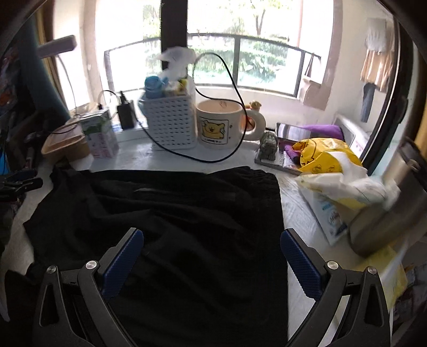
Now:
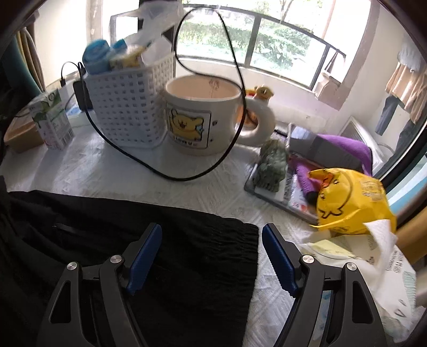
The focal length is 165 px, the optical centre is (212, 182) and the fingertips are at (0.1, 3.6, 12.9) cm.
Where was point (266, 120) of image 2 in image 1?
[260, 122]
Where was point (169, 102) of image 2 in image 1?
[201, 116]
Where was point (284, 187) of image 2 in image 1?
[278, 158]
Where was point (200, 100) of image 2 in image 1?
[221, 113]
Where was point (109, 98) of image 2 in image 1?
[162, 115]
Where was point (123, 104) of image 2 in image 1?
[172, 119]
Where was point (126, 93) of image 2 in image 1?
[175, 111]
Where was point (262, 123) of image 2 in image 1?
[258, 124]
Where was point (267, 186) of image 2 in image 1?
[267, 157]
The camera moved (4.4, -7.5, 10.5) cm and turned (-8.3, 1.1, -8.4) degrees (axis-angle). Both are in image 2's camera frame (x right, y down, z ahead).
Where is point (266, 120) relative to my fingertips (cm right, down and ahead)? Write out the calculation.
Match in image 1: (260, 122)
Lens distortion: too large to triangulate
Depth ~ 17.8 cm
Right of the camera ~ 6.4 cm
Down from the camera ~ -7.4 cm
From the fingertips = (right, down, depth) - fingertips = (6.4, -7.4, 17.8) - (0.1, 3.6, 12.9) = (6.3, -11.0, 4.9) cm
Between the fingers? no
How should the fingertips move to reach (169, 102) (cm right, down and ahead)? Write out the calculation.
Match in image 1: (201, 116)
Lens distortion: too large to triangulate
Depth ~ 15.8 cm
Right of the camera ~ -4.6 cm
Down from the camera ~ -8.7 cm
From the fingertips = (right, down, depth) - fingertips = (-4.6, -8.7, 15.8) - (0.1, 3.6, 12.9) = (-4.7, -12.3, 2.9) cm
Between the fingers? no
